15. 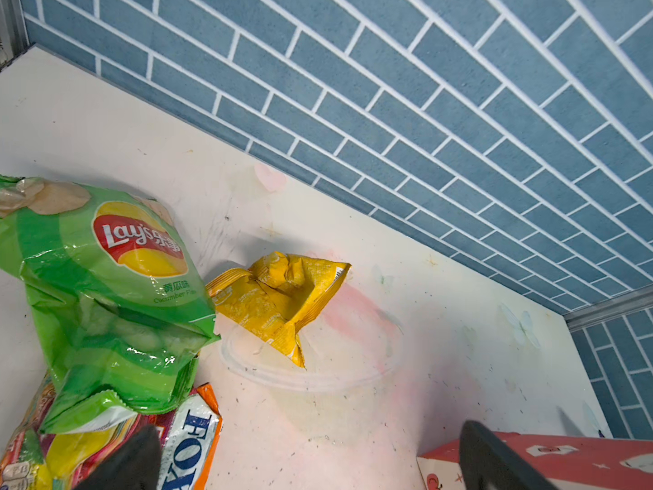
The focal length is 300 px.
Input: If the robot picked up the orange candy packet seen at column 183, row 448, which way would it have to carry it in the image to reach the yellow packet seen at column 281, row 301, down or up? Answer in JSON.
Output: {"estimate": "up"}
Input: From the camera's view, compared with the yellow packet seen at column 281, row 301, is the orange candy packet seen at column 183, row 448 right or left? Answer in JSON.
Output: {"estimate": "left"}
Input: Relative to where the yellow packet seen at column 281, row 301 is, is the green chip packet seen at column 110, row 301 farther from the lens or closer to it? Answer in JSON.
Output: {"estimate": "closer"}
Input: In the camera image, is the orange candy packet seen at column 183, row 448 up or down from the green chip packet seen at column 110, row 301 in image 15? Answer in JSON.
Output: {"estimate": "down"}
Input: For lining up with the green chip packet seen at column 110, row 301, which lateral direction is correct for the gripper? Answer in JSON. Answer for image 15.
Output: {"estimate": "left"}
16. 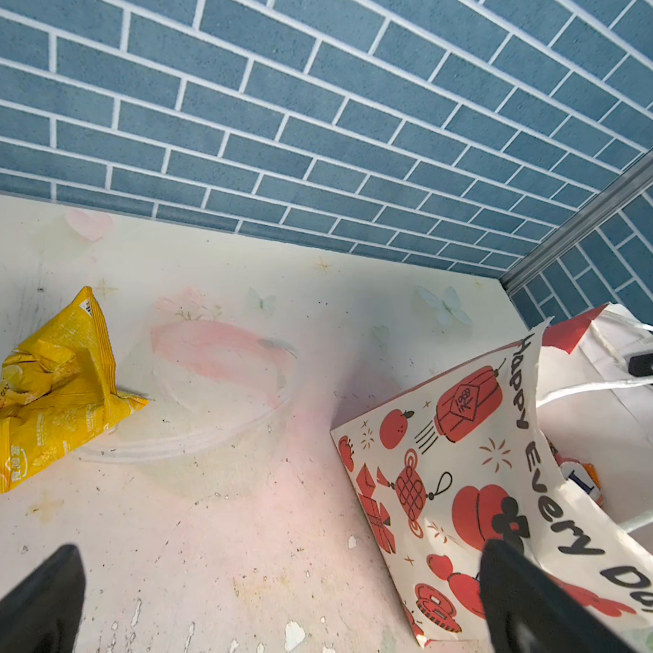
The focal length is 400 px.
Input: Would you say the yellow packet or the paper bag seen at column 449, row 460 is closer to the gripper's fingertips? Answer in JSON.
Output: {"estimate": "paper bag"}
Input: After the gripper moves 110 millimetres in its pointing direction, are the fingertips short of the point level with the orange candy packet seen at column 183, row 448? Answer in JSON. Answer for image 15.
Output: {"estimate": false}
